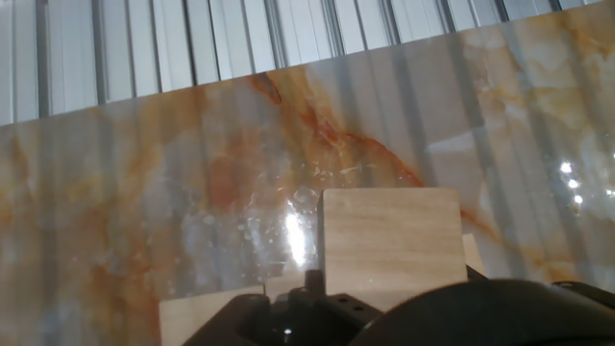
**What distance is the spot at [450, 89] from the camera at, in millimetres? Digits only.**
333

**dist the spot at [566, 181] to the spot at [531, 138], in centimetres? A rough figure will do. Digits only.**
4

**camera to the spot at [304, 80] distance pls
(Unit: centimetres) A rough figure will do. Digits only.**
33

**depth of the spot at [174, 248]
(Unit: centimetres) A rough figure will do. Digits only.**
30

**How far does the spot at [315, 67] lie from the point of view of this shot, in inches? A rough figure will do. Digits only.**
13

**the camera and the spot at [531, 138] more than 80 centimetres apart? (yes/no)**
no

